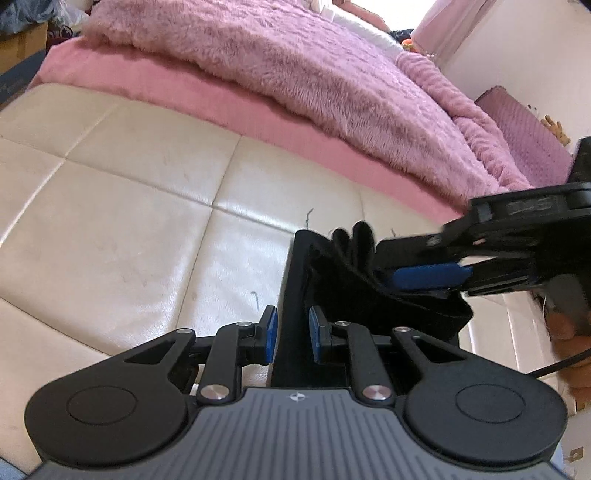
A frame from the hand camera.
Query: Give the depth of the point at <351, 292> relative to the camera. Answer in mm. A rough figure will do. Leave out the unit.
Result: 169
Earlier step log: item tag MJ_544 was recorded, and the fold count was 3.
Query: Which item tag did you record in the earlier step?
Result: The item tag I recorded was MJ_544.
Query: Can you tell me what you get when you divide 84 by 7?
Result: Dividing 84 by 7 gives 12.
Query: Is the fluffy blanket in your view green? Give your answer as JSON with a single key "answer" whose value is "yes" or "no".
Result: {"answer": "no"}
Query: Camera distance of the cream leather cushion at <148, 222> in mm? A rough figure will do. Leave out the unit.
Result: 239
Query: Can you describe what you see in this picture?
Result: A black gripper with blue-tipped fingers is in front of a piece of black fabric on a cream, quilted leather-like surface, with a second gripper-like device at the right and pink bedding behind.
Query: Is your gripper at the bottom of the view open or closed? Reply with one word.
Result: Open
